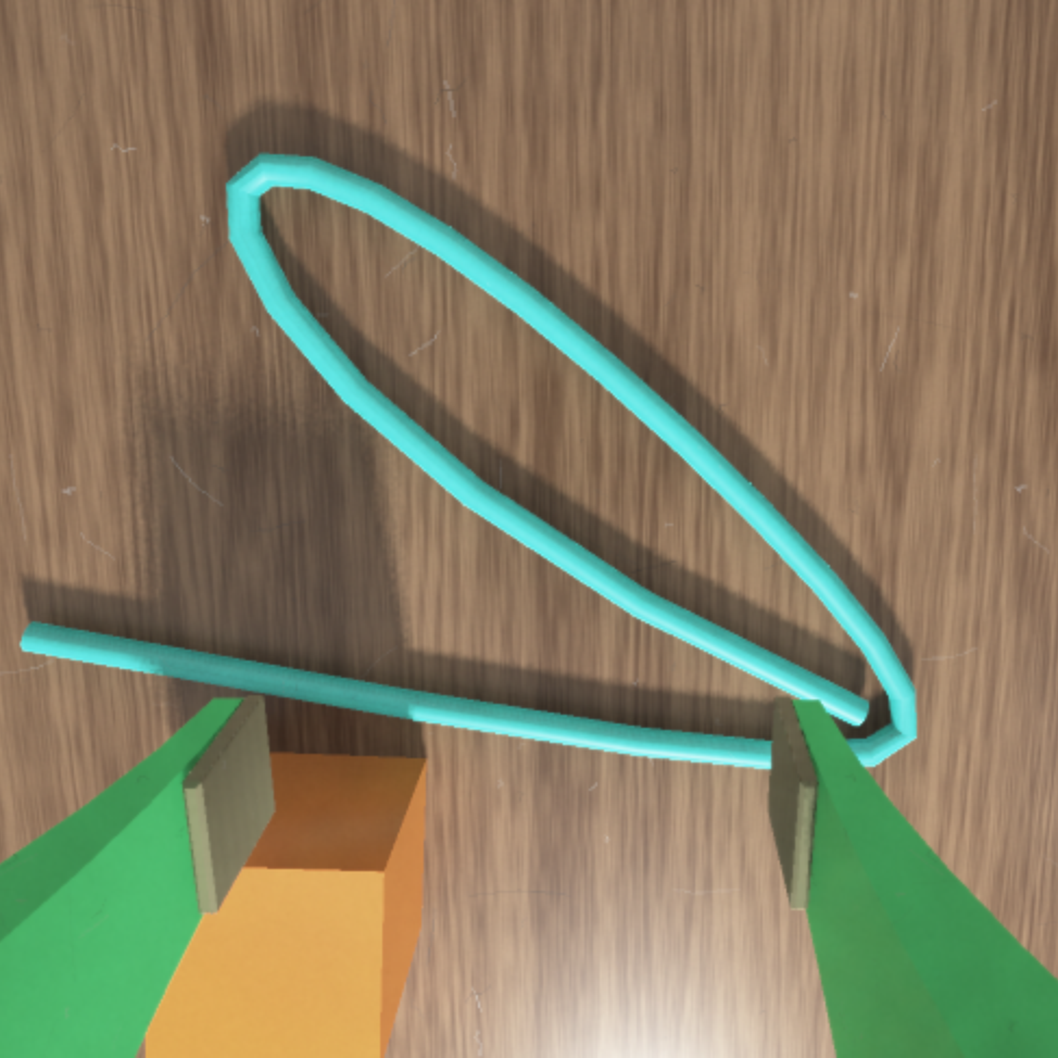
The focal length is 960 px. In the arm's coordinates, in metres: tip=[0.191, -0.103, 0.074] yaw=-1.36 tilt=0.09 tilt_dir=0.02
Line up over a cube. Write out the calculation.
Cube: at (309, 922)
Where the gripper would land: (561, 533)
Error right in the image ≈ -0.047 m
Error up in the image ≈ -0.068 m
Image right, in the arm's axes = (cos(yaw), sin(yaw)) = (cos(-1.36), sin(-1.36)) = (0.209, -0.978)
Image up, in the arm's axes = (-sin(yaw), cos(yaw)) = (0.978, 0.209)
Move = error right × image right + error up × image up = -0.047 × (0.209, -0.978) + (-0.068) × (0.978, 0.209) = (-0.076, 0.032) m
Goal = tip + move = (0.191, -0.103) + (-0.076, 0.032) = (0.115, -0.071) m
Length of the move = √((-0.076)² + 0.032²) = 0.082 m
Lined up before moving (within 0.02 m)? 0.082 ≥ 0.02, so no
